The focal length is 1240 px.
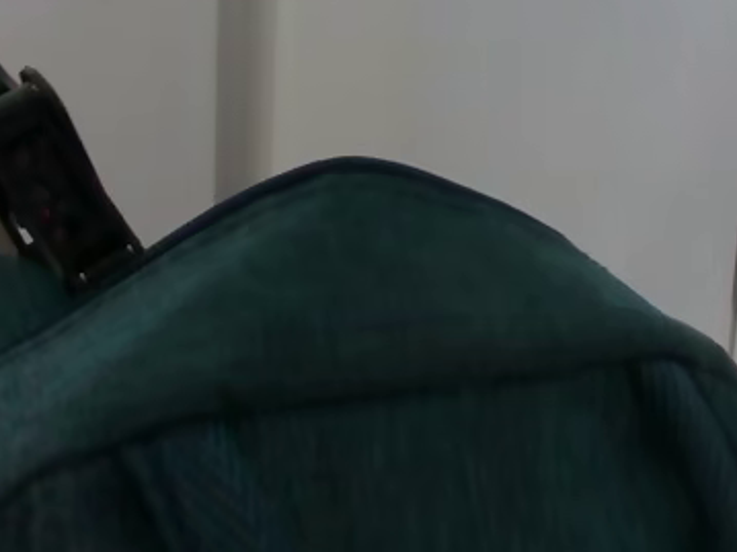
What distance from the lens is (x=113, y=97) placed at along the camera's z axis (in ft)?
4.58

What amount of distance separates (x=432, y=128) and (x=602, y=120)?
0.20 metres

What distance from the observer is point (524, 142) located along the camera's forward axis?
731 millimetres

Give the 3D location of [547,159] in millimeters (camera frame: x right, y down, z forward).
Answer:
(103, -68, 709)

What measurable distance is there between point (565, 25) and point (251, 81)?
0.59 metres

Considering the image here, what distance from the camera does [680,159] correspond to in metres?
0.60

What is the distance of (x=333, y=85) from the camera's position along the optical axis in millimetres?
1001

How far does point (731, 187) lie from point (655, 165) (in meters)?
0.06

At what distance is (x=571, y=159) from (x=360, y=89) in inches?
11.61

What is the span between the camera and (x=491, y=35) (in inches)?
29.94

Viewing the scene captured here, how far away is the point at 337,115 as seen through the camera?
0.99m

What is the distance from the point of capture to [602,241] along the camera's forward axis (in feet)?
2.19

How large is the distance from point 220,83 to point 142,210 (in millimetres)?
190

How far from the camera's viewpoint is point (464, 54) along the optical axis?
792mm

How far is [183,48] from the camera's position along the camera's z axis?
1.39m

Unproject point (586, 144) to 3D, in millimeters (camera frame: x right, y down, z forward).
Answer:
(119, -72, 674)

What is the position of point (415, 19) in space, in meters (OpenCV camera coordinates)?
(0.033, -0.177, 0.858)
